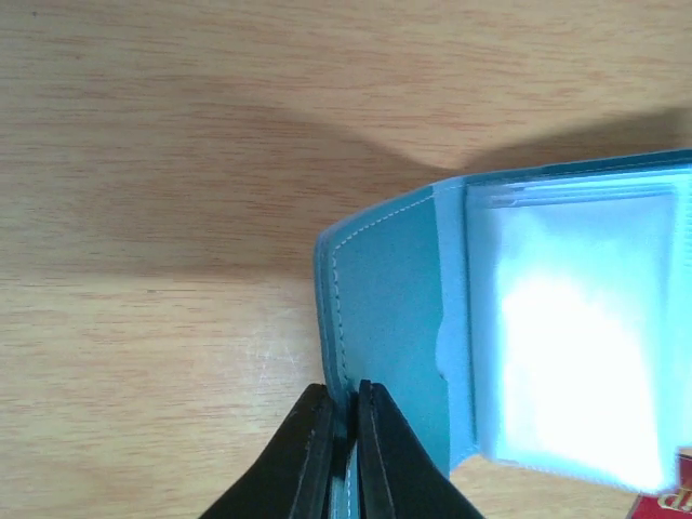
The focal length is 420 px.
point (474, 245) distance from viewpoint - 0.13 m
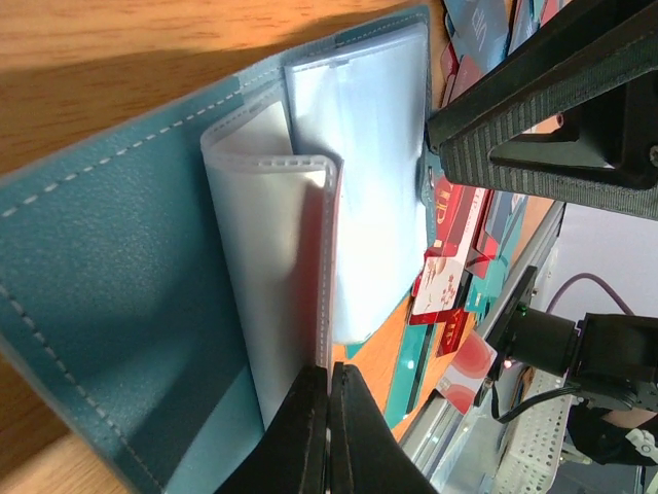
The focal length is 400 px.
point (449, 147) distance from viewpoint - 0.14 m
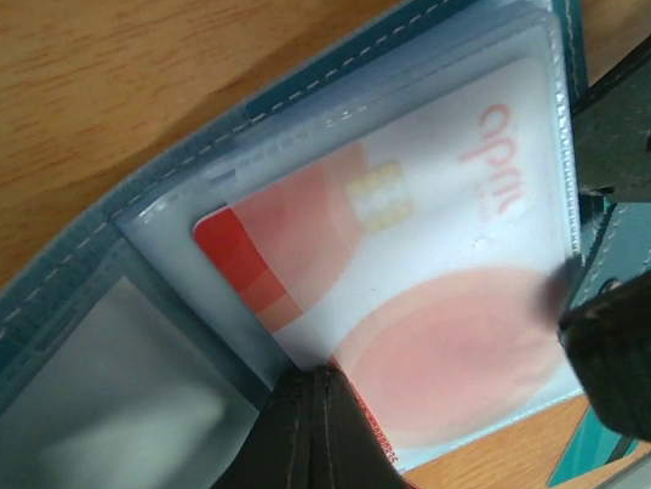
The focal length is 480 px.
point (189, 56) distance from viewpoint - 0.06 m
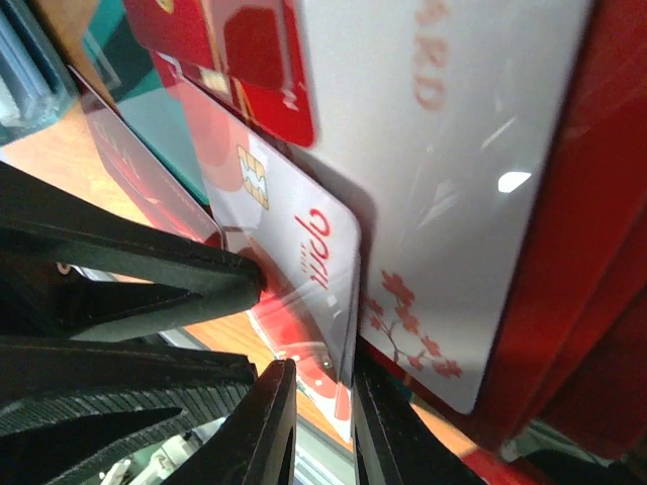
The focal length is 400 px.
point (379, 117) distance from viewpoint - 0.04 m
